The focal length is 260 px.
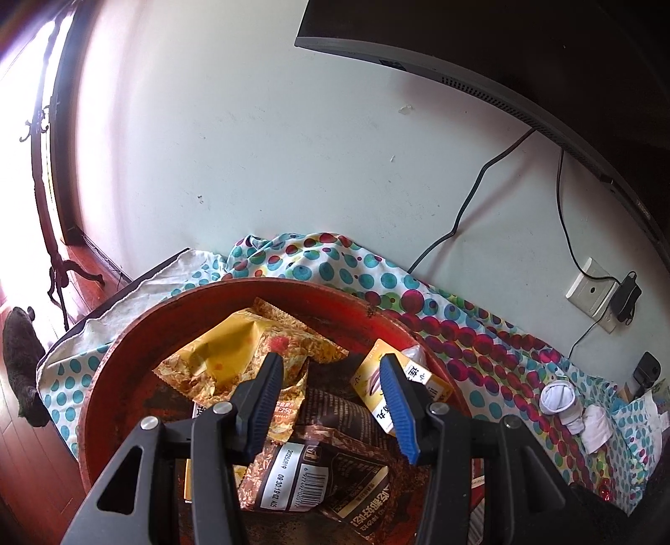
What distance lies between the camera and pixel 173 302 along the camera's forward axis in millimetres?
216

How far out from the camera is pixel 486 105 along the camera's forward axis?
23.2cm

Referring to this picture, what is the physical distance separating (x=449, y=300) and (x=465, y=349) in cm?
7.5

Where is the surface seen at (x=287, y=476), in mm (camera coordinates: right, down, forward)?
(-25, 108, 119)

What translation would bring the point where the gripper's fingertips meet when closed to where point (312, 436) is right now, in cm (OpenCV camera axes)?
(-1.1, 5.4, 0.7)

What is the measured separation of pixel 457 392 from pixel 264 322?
191 mm

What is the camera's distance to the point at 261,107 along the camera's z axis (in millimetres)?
352

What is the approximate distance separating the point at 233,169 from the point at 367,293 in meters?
0.345

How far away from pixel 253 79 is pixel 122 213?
2.384ft

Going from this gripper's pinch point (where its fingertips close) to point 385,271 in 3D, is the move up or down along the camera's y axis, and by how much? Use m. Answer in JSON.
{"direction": "up", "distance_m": 0.062}

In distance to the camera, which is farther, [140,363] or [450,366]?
[450,366]

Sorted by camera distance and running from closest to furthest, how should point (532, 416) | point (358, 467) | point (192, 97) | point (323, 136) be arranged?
point (358, 467) < point (532, 416) < point (323, 136) < point (192, 97)

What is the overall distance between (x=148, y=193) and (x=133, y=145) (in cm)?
17.4

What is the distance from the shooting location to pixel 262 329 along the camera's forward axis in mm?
195

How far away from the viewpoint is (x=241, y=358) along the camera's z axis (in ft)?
0.606

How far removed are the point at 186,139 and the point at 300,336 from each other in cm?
53.3

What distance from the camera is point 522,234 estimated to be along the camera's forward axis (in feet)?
0.976

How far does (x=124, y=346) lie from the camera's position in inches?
6.56

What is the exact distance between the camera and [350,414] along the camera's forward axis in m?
0.161

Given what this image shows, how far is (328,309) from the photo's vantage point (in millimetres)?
293

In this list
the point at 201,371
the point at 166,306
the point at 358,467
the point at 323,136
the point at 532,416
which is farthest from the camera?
the point at 323,136

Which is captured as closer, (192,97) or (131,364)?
(131,364)

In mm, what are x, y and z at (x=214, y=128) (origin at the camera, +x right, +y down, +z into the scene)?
(-232, -320, 402)

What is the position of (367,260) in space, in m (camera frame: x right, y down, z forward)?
(0.056, -0.044, 0.386)

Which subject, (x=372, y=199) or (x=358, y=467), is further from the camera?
(x=372, y=199)

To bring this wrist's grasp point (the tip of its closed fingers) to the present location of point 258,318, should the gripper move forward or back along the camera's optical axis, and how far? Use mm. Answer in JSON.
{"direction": "forward", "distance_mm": 75}

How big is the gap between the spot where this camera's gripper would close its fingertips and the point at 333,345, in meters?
0.096
